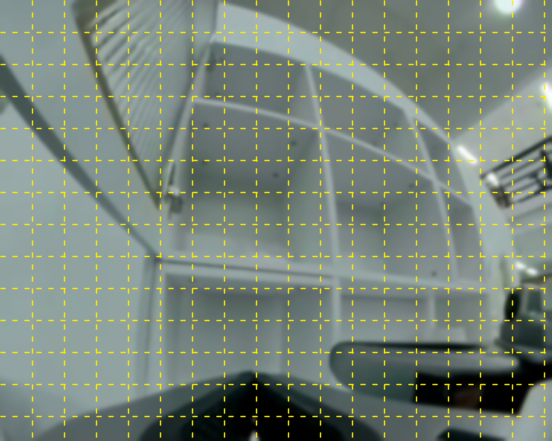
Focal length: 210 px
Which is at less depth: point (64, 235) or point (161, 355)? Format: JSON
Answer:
{"estimate": "point (161, 355)"}
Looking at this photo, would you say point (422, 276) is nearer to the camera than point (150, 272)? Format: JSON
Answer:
{"estimate": false}
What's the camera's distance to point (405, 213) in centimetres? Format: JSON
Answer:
{"estimate_cm": 66.2}
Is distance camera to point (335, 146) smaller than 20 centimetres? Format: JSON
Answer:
{"estimate": false}
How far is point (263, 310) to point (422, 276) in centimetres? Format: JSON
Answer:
{"estimate_cm": 48.5}
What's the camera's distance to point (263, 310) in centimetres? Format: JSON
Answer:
{"estimate_cm": 49.1}
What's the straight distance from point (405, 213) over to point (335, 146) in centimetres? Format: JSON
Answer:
{"estimate_cm": 36.0}
